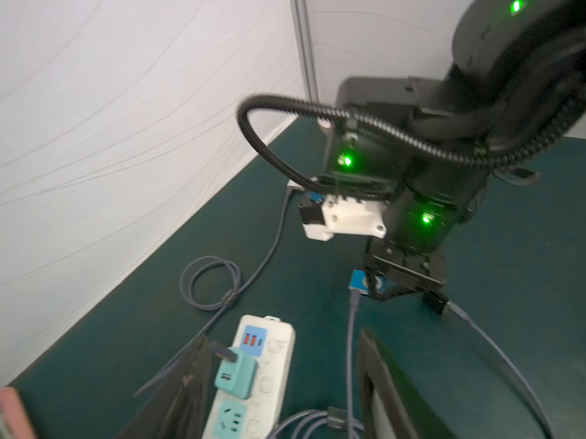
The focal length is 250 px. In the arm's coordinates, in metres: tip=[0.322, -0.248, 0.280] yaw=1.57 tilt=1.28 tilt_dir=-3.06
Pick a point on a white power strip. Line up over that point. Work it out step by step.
White power strip: at (238, 418)
Spot straight below the gripper: (338, 436)
Gap right in the image ≈ -0.108 m
Gap up in the image ≈ 0.016 m
Image right, in the arm's axes = (cos(yaw), sin(yaw)) = (cos(1.57), sin(1.57)) = (0.001, 1.000)
Image up, in the arm's axes = (-sin(yaw), cos(yaw)) = (-1.000, 0.001)
Move = gap right × image right + gap up × image up = -0.108 × (0.001, 1.000) + 0.016 × (-1.000, 0.001) = (-0.016, -0.108) m
New position = tip + move = (0.322, -0.248) + (-0.016, -0.108) = (0.306, -0.356) m
Distance to move = √((-0.016)² + (-0.108)²) = 0.109 m
Lined up already (within 0.02 m)? 0.109 ≥ 0.02, so no
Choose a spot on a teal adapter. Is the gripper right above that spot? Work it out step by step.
Teal adapter: at (236, 373)
Spot straight below the gripper: (338, 436)
Gap right in the image ≈ -0.095 m
Gap up in the image ≈ 0.046 m
Image right, in the arm's axes = (cos(yaw), sin(yaw)) = (cos(1.57), sin(1.57)) = (0.001, 1.000)
Image up, in the arm's axes = (-sin(yaw), cos(yaw)) = (-1.000, 0.001)
Move = gap right × image right + gap up × image up = -0.095 × (0.001, 1.000) + 0.046 × (-1.000, 0.001) = (-0.046, -0.095) m
New position = tip + move = (0.322, -0.248) + (-0.046, -0.095) = (0.276, -0.343) m
Distance to move = √((-0.046)² + (-0.095)²) = 0.106 m
Lined up (within 0.02 m)? 0.106 ≥ 0.02, so no
